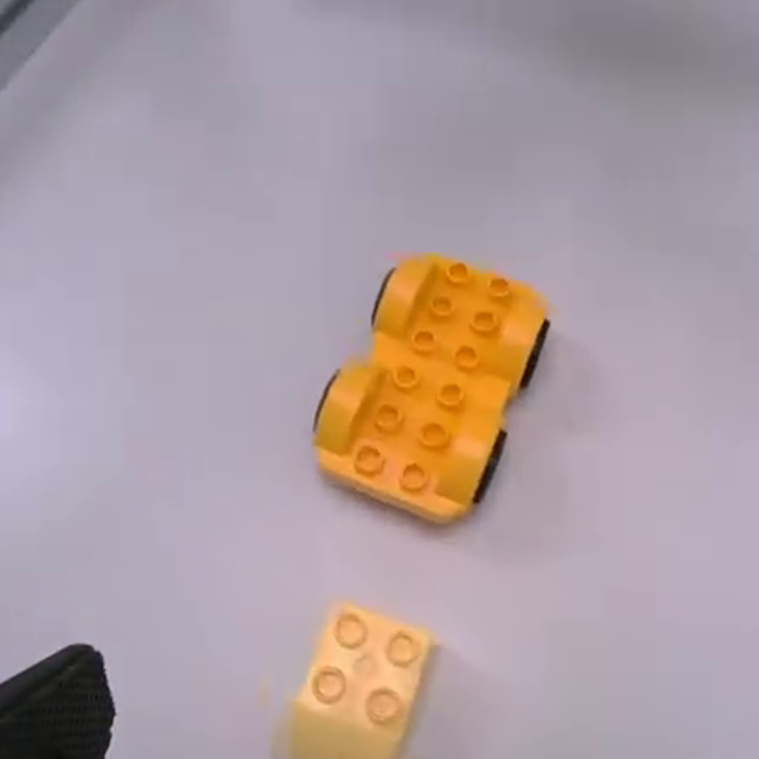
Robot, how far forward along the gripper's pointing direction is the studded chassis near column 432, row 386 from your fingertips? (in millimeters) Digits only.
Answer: 146
